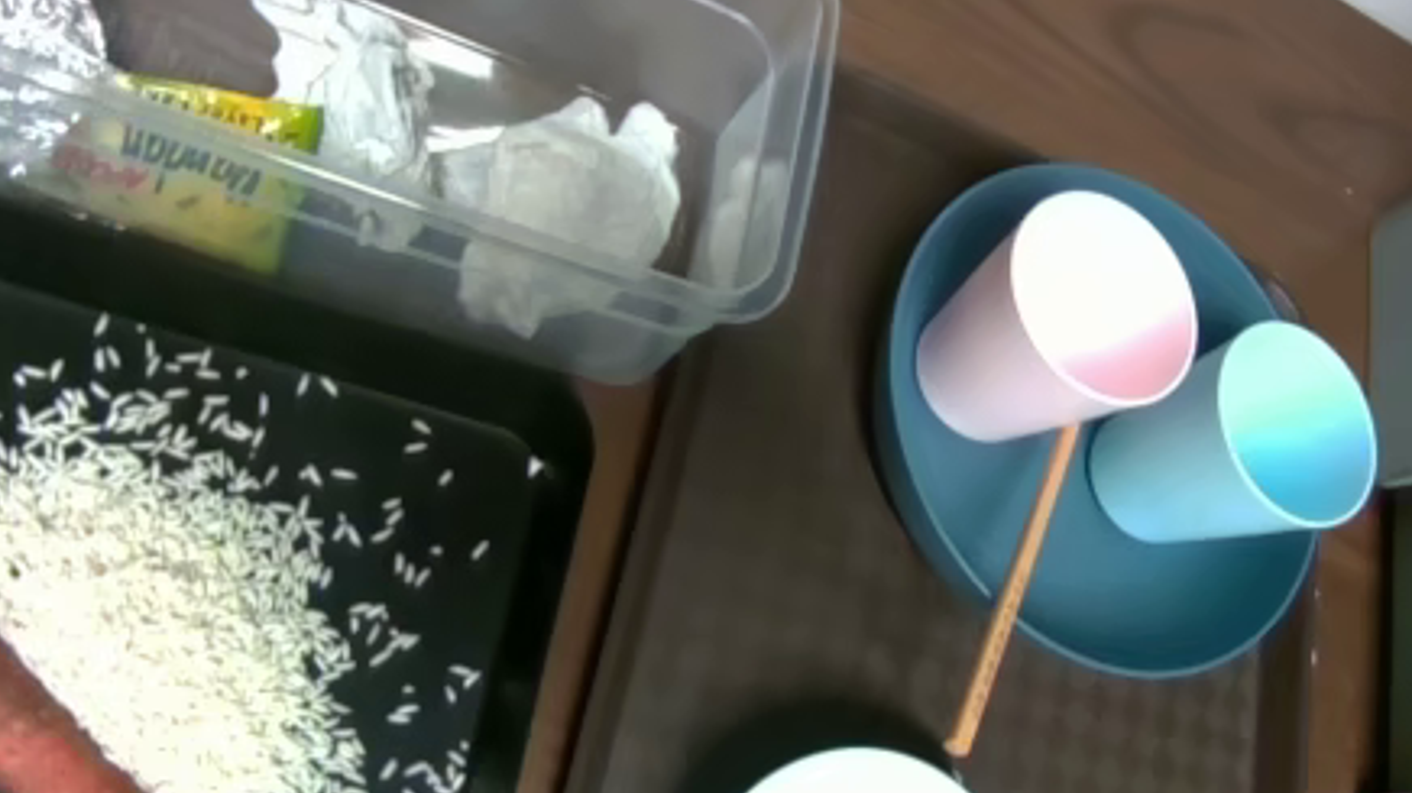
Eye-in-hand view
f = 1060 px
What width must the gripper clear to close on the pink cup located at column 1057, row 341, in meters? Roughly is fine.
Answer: 0.07 m
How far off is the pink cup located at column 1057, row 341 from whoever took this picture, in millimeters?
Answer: 355 mm
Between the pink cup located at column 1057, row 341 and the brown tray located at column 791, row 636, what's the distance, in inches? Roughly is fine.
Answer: 5 in
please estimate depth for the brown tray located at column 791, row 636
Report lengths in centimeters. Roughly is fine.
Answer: 38 cm
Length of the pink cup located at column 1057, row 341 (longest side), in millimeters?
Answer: 97 mm
